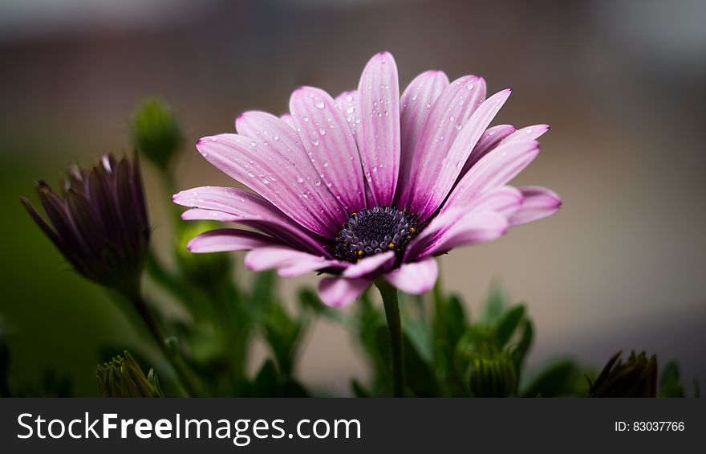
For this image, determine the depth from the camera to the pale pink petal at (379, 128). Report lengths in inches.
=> approximately 6.8in
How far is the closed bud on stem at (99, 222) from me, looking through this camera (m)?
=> approximately 0.173m
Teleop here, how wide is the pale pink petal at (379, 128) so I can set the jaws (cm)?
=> approximately 0.7cm
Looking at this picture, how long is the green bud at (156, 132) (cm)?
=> approximately 1.6cm
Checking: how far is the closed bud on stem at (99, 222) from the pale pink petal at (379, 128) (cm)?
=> approximately 4.7cm
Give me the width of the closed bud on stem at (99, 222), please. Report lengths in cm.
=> approximately 1.6cm
